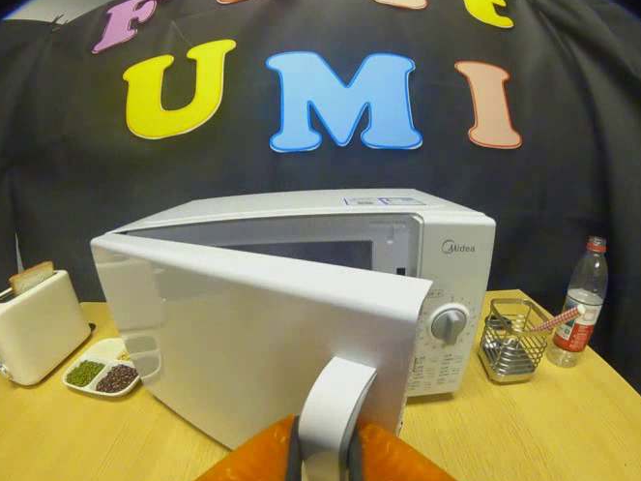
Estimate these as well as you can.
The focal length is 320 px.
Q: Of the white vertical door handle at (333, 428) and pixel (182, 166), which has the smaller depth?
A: the white vertical door handle at (333, 428)
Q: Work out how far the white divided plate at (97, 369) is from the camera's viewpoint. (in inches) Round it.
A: 15 in
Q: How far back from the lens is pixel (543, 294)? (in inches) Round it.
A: 27 in
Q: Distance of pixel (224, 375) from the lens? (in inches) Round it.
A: 7 in
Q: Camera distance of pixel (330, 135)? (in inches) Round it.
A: 27 in
